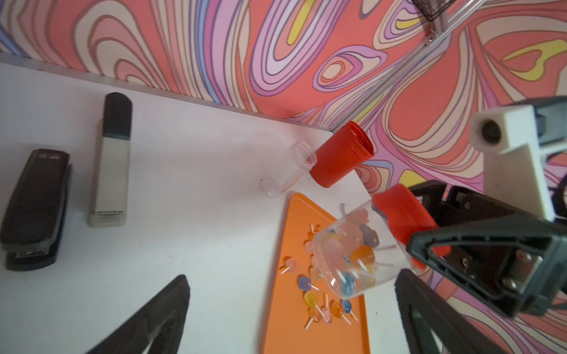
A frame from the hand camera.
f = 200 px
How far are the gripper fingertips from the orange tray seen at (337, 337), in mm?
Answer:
332
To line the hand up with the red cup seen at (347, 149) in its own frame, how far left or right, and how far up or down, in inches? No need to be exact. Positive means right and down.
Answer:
[6, 3]
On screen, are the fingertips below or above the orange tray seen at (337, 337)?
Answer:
above
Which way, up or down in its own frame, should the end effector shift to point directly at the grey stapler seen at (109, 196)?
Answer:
down
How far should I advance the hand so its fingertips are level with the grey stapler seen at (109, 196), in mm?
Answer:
114
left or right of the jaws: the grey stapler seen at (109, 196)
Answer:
left
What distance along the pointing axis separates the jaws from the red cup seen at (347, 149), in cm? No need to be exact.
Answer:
40
